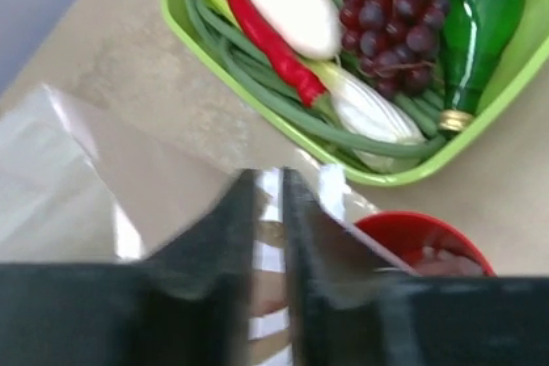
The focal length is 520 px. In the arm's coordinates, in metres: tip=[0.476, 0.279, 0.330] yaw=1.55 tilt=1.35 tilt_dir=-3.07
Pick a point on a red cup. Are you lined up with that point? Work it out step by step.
Red cup: at (402, 232)
Spot straight below the gripper: (424, 296)
Gap right in the picture ≈ 0.008 m, after correcting for the viewing angle (in raw pixels, the point is left of the landing spot)
Gap up in the picture ≈ 0.023 m
Picture right, in the arm's axes = (cos(yaw), sin(yaw)) = (cos(1.55), sin(1.55)) = (0.021, 1.000)
Picture up, in the arm's axes = (-sin(yaw), cos(yaw)) = (-1.000, 0.021)
Move = gap right * picture right + gap up * picture up = 0.008 * (0.021, 1.000) + 0.023 * (-1.000, 0.021) = (-0.023, 0.008) m
New position = tip + move = (0.476, 0.279) + (-0.023, 0.008) = (0.453, 0.287) m
Length of the move = sqrt((-0.023)^2 + 0.008^2) = 0.024 m
Lined up (within 0.02 m)? 0.024 >= 0.02, so no
